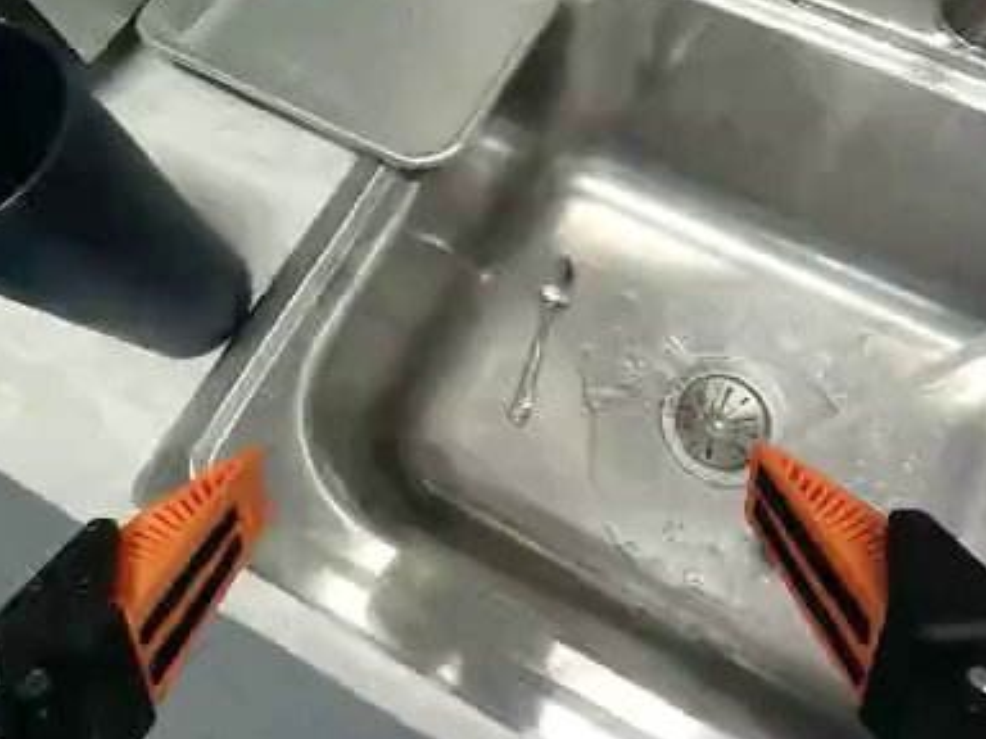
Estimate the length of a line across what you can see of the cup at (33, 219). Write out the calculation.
Real span ≈ 8.4 cm
Edge pixels: (4, 297), (87, 81)
Span in pixels = √((87 - 4)² + (297 - 81)²) = 231 px
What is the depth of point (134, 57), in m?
0.402
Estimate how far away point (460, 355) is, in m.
0.545
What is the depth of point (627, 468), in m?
0.532
